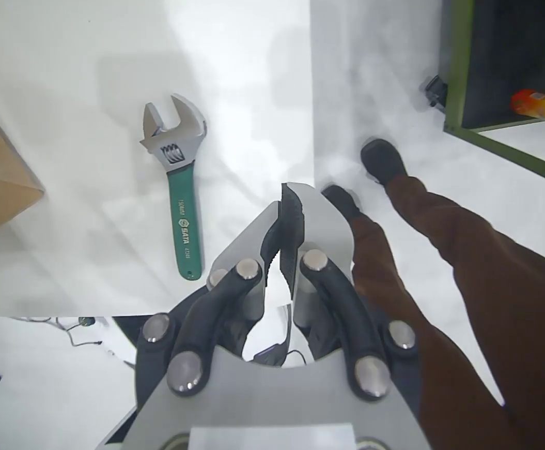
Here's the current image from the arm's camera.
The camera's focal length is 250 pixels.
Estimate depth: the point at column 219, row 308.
7.8 centimeters.

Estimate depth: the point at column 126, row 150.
16.9 centimeters.

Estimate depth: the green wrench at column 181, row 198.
18.1 centimeters.

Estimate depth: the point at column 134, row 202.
19.3 centimeters.

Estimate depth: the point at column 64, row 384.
168.6 centimeters.

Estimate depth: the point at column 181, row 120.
15.1 centimeters.

